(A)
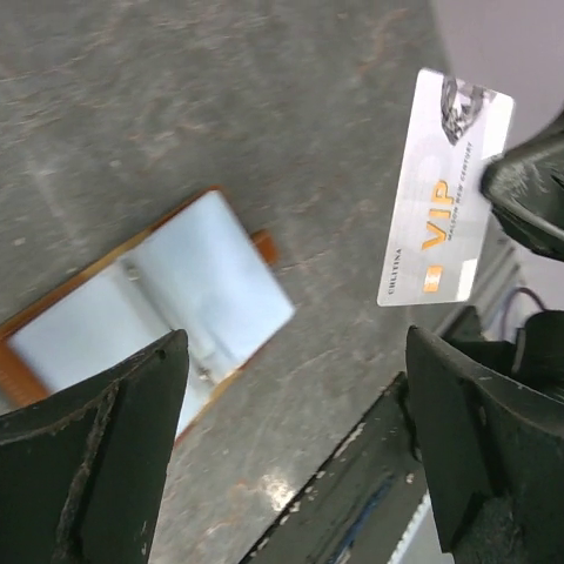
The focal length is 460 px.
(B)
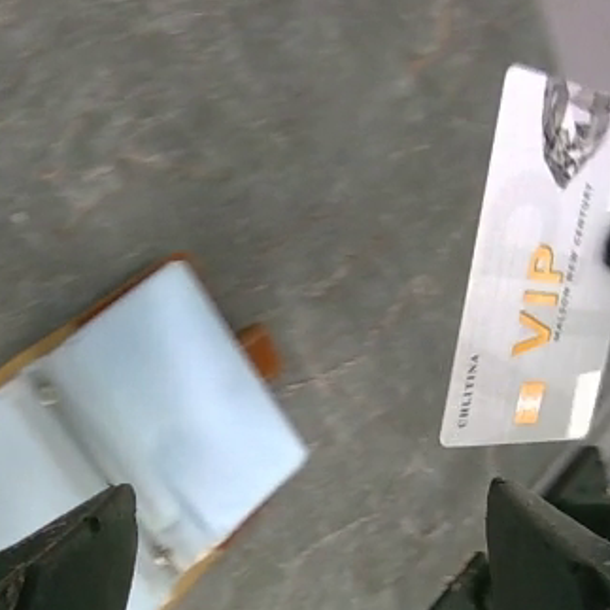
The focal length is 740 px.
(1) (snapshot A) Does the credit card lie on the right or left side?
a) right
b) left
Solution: a) right
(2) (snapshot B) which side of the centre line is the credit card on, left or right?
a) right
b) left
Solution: a) right
